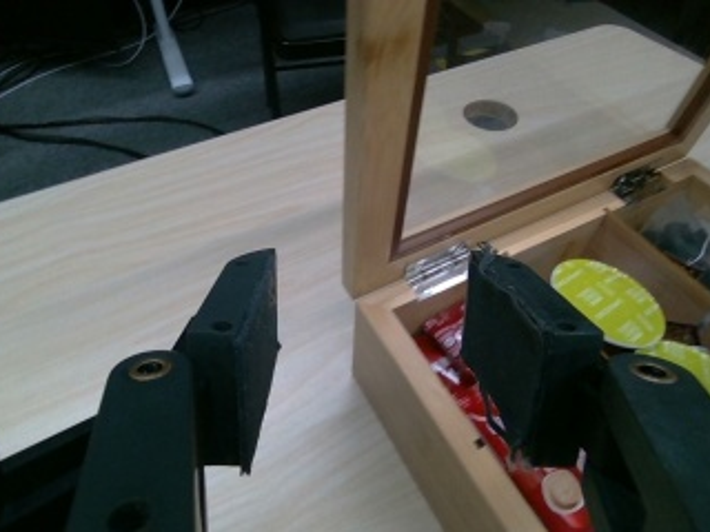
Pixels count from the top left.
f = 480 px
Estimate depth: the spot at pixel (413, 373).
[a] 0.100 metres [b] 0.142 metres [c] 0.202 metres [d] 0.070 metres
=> [c] 0.202 metres
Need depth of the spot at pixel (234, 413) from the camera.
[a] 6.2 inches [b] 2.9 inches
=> [b] 2.9 inches
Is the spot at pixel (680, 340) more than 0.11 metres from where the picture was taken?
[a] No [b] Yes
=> [b] Yes
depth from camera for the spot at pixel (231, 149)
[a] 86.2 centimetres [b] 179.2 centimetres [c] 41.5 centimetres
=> [c] 41.5 centimetres
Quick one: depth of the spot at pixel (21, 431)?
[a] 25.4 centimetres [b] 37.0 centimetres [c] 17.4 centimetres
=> [a] 25.4 centimetres
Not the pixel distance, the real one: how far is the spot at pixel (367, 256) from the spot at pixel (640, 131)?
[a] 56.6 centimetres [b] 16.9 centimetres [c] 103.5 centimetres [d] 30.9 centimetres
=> [b] 16.9 centimetres
